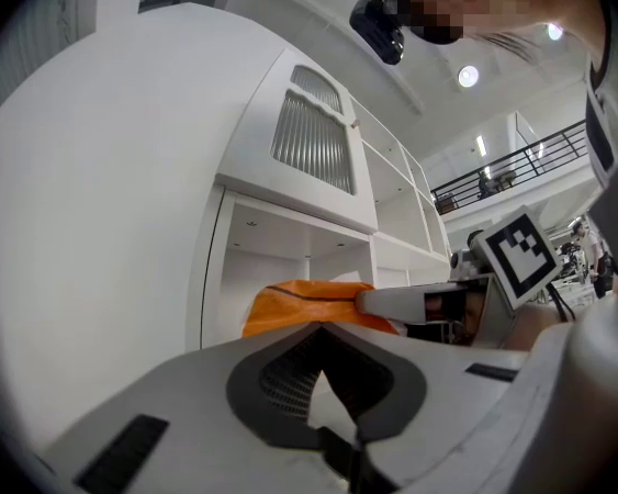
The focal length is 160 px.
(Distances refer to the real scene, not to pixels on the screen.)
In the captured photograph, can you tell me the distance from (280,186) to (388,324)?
0.710ft

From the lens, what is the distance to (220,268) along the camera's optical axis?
0.163 meters

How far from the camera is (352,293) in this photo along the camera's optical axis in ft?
0.598

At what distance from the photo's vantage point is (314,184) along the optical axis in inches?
9.84

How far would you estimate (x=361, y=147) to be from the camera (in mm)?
376

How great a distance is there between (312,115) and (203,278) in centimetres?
36.5

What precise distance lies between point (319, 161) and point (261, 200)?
137 millimetres

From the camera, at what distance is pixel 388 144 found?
2.311ft

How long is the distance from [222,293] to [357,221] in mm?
333

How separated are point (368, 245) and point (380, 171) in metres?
0.374

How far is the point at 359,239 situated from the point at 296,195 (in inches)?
6.22

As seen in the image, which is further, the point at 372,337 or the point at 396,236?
the point at 396,236

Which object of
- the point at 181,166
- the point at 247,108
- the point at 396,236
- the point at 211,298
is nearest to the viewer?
the point at 211,298

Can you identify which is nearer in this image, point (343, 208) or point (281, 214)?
point (281, 214)

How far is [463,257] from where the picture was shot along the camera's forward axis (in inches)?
5.35

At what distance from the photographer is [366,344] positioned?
0.074 metres

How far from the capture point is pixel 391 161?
697mm

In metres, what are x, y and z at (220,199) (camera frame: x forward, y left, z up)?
(0.176, 0.104, 0.056)

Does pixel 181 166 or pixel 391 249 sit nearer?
pixel 181 166

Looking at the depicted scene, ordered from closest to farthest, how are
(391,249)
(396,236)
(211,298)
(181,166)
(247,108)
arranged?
(211,298)
(247,108)
(181,166)
(391,249)
(396,236)

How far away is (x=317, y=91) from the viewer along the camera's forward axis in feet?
1.104

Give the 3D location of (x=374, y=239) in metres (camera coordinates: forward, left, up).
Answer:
(0.370, -0.153, 0.016)

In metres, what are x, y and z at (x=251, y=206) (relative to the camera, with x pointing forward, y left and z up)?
(0.203, 0.073, 0.051)
